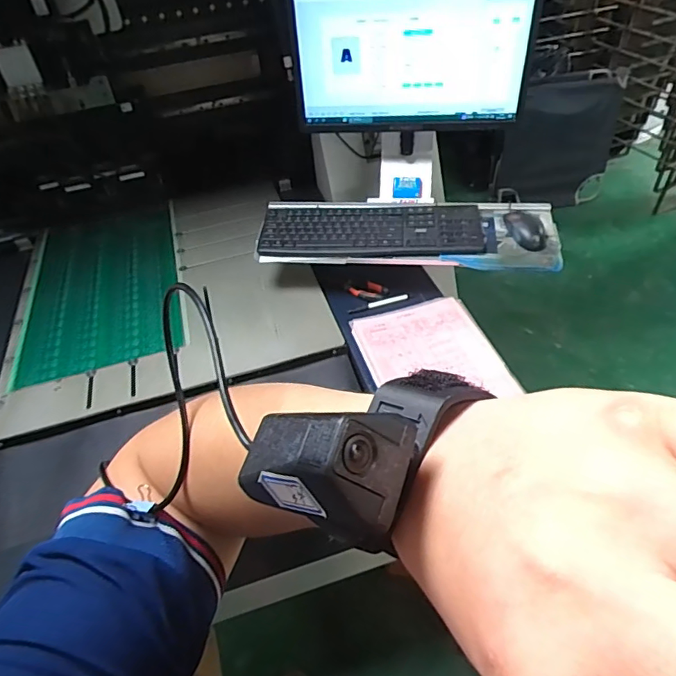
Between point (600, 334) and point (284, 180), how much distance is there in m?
1.564

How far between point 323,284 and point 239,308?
0.606 ft

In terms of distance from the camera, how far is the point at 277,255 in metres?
1.035

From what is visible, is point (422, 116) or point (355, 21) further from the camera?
point (422, 116)

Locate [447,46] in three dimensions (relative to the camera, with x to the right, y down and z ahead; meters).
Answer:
(0.196, -0.525, 0.917)

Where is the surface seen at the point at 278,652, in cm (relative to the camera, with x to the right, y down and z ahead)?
(-15.6, 82.4, 133.9)

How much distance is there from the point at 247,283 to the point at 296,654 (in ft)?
3.209

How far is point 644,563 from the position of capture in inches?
3.80

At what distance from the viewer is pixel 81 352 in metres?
1.018

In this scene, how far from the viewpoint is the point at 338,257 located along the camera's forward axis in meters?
1.009

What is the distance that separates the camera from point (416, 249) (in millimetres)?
981

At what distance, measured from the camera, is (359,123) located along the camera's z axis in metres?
1.021

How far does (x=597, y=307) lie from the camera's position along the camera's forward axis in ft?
7.498

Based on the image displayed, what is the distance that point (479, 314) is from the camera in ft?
7.241

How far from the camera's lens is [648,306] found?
2298mm

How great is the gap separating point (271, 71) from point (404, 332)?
99.7cm

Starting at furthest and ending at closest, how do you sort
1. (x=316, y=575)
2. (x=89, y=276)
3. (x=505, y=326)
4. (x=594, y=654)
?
(x=505, y=326) > (x=89, y=276) > (x=316, y=575) > (x=594, y=654)

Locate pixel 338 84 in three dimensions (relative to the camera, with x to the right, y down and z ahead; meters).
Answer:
(0.001, -0.484, 0.972)

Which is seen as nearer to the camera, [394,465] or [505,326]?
[394,465]

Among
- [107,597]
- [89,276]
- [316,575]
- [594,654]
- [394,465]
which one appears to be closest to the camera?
[594,654]

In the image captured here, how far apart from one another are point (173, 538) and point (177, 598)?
29mm

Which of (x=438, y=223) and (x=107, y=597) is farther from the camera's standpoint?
(x=438, y=223)

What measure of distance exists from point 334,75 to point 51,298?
2.621 ft
